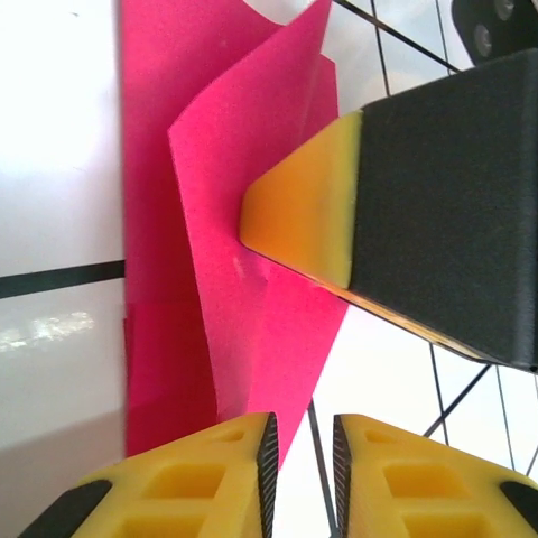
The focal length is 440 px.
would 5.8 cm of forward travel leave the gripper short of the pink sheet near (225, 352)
No.
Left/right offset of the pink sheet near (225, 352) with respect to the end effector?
About 2.1 cm left, I think.
